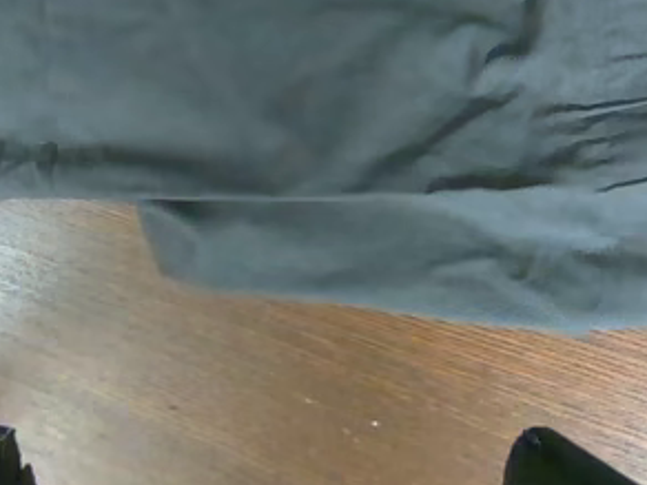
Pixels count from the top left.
Tell me how far into the scene point (140, 328) sits, measured from the camera. 33.9 centimeters.
Estimate the distance from the camera to point (249, 413). 32.7 centimeters.
how far apart point (211, 258) and point (60, 218) 11.2 centimeters.
camera to point (211, 258) distance pls 27.2 centimeters.
Depth to point (515, 158), please. 24.2 centimeters.
Point (377, 7) is less than 10 centimeters from camera, true? (Y/N) N.
